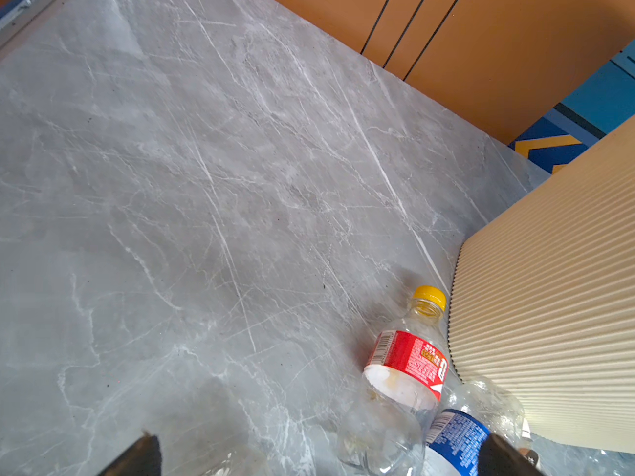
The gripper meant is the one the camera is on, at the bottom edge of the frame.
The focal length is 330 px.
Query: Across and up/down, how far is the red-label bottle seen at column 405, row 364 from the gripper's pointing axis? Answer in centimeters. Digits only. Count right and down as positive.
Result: 6.6, 8.7
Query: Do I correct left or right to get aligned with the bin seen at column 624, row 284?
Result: right
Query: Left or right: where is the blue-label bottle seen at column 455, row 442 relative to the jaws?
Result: right
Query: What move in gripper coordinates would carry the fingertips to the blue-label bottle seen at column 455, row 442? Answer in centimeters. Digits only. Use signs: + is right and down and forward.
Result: 10.6, 13.9, 10.7
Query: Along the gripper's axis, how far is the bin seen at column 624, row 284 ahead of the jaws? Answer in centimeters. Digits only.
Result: 11.1
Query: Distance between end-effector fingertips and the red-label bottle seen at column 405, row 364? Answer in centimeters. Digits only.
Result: 17.0
